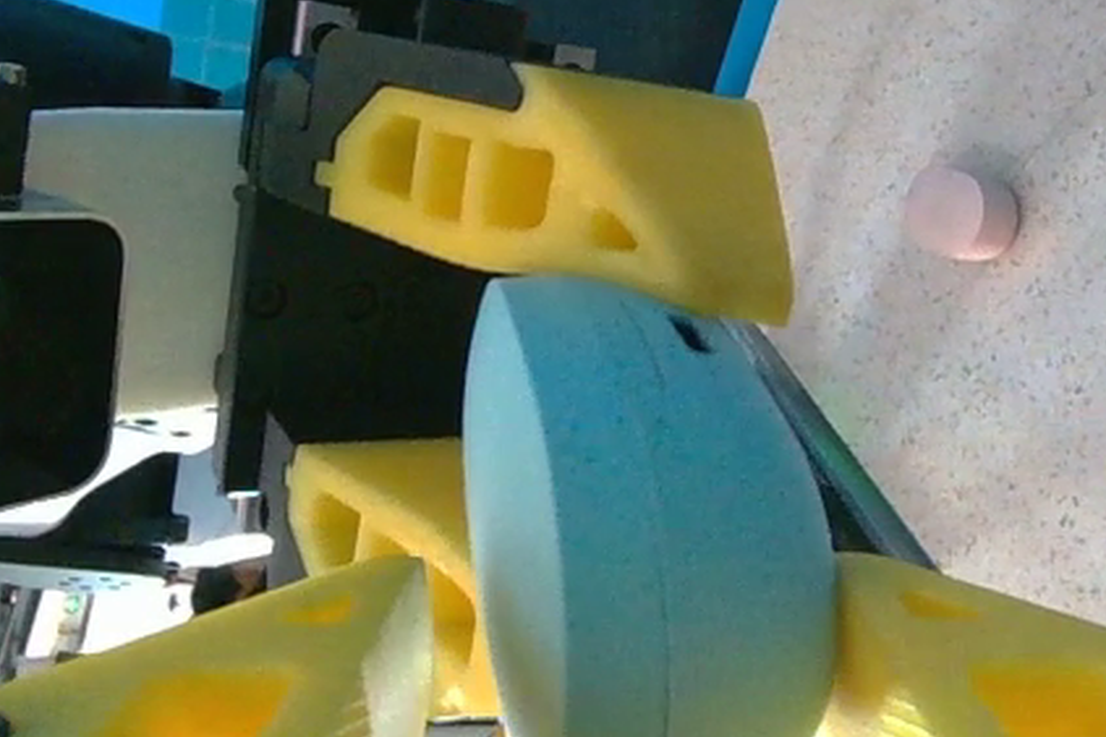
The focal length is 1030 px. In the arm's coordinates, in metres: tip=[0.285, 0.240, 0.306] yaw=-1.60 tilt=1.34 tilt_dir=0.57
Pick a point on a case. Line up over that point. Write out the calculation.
Case: pixel (641, 581)
Going straight down, the gripper lands at: (620, 604)
Gap right in the picture ~ 0.016 m
Gap up in the picture ~ 0.000 m
Picture right, in the arm's axes = (cos(yaw), sin(yaw)) = (cos(-1.60), sin(-1.60)) = (-0.029, -1.000)
Picture up, in the arm's axes = (-sin(yaw), cos(yaw)) = (1.000, -0.029)
Move = gap right * picture right + gap up * picture up = 0.016 * (-0.029, -1.000) + 0.000 * (1.000, -0.029) = (0.000, -0.016) m
New position = tip + move = (0.285, 0.240) + (0.000, -0.016) = (0.285, 0.224) m
Length of the move = sqrt(0.000**2 + (-0.016)**2) = 0.016 m
Lined up already (within 0.02 m)? 0.016 < 0.02, so yes
